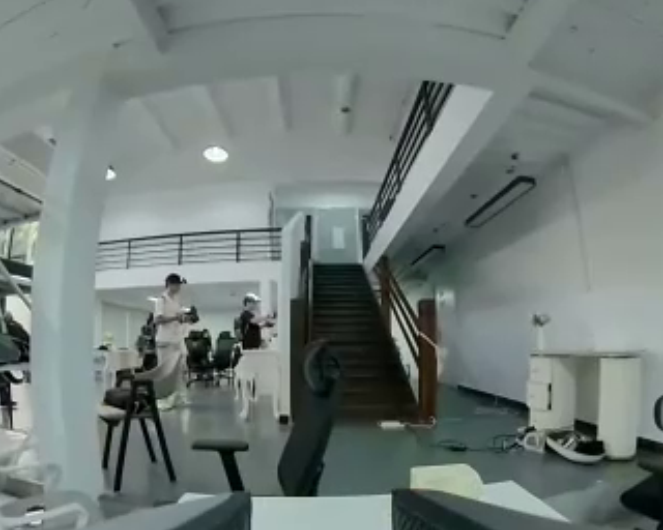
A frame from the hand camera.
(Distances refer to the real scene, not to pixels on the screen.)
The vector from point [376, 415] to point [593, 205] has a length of 297 centimeters.
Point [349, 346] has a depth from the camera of 385 centimeters.
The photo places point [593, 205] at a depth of 243 centimeters.
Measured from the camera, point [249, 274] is 457 centimeters away.
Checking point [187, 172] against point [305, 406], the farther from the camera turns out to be point [187, 172].
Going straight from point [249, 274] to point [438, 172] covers 292 centimeters.
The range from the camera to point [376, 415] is 309 centimeters.
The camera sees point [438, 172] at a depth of 289 centimeters.
